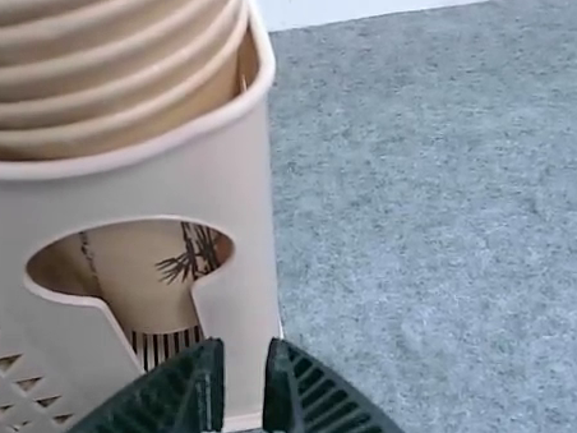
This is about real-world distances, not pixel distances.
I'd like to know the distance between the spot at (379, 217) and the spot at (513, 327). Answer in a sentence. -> It's about 8.8 cm.
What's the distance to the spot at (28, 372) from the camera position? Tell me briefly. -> 16.4 cm.
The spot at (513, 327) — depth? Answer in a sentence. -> It's about 25.7 cm away.
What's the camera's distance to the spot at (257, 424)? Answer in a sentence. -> The camera is 22.6 cm from the spot at (257, 424).
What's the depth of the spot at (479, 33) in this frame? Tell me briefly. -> Depth: 44.5 cm.
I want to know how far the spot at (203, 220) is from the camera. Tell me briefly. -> Approximately 12.3 cm.
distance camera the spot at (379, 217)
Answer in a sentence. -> It's 31.1 cm away.
